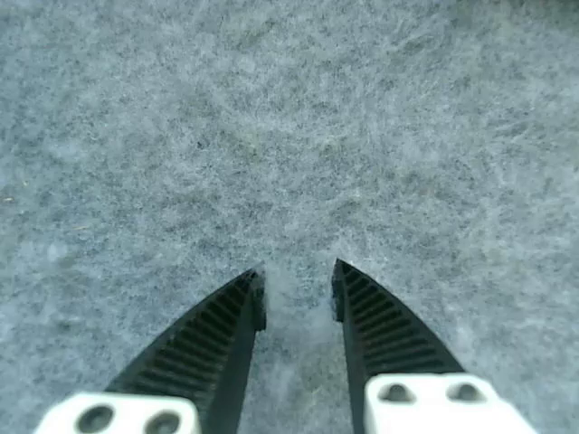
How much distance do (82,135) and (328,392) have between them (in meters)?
0.115

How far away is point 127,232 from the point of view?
0.437 feet

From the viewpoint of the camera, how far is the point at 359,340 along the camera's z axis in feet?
0.324

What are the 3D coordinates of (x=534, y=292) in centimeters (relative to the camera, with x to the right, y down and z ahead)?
(7.4, 2.3, 12.4)

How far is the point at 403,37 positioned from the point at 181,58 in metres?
0.074

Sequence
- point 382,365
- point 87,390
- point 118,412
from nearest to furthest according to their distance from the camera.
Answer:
point 118,412 < point 382,365 < point 87,390

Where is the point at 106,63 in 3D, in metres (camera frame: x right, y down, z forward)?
(-0.062, -0.052, 0.139)

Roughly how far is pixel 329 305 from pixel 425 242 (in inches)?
1.40

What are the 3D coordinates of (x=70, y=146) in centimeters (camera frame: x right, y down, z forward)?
(-7.3, -2.3, 13.7)

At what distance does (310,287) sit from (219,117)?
0.063 metres

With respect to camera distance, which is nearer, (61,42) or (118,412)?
(118,412)

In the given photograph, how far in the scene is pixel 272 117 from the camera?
0.134 meters

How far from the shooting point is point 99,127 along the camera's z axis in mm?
137

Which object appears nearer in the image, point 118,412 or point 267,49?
point 118,412

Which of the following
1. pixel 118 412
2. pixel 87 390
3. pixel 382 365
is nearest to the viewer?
pixel 118 412

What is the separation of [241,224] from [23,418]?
0.302 feet

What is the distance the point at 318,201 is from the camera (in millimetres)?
131

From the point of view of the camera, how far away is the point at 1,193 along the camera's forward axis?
0.137 meters

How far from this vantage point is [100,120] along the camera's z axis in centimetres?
13.7

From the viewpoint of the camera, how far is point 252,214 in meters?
0.131

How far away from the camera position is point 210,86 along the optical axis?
13.6 centimetres
